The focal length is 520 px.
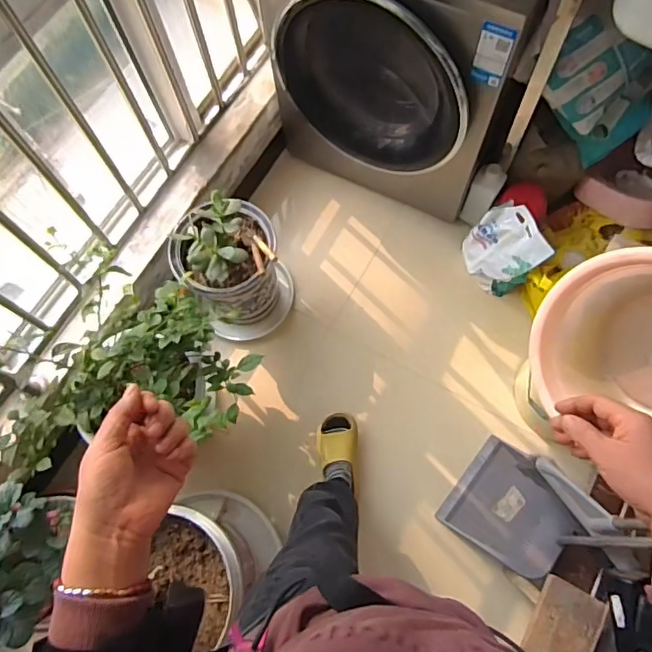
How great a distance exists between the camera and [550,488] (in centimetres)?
113.1

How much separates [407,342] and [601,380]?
0.514m

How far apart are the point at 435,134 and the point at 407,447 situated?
770 mm

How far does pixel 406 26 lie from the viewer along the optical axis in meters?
1.076

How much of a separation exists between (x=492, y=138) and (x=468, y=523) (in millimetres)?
935

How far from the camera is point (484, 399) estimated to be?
1.378 m

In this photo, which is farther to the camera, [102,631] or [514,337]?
[514,337]

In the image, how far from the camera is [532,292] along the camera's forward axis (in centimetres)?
135.3

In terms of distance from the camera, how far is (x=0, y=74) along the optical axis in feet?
2.853

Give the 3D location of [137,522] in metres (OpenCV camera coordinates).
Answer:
(-0.144, 0.150, 0.400)

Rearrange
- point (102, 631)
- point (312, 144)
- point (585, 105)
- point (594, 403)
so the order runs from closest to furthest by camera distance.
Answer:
point (102, 631) → point (594, 403) → point (585, 105) → point (312, 144)

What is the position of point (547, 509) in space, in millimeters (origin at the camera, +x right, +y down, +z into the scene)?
(530, 438, 1253)

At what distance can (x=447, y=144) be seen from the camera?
1178 mm

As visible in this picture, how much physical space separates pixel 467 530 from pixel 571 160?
37.19 inches

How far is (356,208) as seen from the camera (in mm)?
1576

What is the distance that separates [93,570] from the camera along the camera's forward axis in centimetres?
39.0

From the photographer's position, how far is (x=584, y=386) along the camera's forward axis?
105.9 cm

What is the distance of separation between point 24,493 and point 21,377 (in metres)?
0.234

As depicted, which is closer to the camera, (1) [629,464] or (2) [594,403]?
(1) [629,464]

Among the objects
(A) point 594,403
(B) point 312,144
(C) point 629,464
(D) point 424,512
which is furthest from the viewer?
(B) point 312,144

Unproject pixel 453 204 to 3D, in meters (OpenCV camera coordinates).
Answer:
(0.354, -0.339, 1.457)

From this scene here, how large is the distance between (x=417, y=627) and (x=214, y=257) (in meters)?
0.944

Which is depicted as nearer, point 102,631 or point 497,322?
point 102,631
